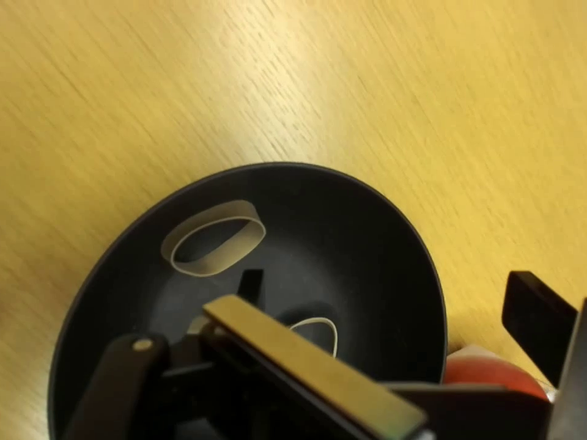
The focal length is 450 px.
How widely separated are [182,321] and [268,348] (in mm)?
147

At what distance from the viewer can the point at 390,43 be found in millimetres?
266

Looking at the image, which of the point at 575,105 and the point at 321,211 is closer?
the point at 321,211

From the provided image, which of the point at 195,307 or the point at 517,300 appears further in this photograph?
the point at 195,307

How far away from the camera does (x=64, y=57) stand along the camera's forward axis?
203 mm

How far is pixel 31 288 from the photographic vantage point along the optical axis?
206 millimetres

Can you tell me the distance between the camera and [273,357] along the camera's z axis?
9.3 cm

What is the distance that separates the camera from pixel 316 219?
0.779 feet

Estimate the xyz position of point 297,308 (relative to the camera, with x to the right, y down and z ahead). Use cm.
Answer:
(0.2, 5.0, 25.5)

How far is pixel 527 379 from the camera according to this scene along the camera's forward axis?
26.3 cm

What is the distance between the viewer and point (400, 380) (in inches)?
9.63

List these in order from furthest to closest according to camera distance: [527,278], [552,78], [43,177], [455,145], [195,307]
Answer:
[552,78] → [455,145] → [195,307] → [43,177] → [527,278]

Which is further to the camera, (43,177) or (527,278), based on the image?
(43,177)

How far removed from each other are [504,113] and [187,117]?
8.39 inches

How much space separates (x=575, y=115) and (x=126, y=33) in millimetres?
312

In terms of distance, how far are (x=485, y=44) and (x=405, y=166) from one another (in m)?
0.101

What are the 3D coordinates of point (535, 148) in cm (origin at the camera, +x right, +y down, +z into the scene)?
(17.3, -5.1, 31.9)

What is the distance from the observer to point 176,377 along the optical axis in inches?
4.19

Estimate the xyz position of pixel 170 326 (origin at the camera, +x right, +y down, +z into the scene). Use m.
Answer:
(-0.062, 0.054, 0.228)

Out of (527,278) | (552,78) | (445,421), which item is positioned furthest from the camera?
(552,78)

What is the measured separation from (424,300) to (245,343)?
155 mm

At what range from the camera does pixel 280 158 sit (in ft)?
0.812

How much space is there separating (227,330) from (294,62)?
17.7 centimetres
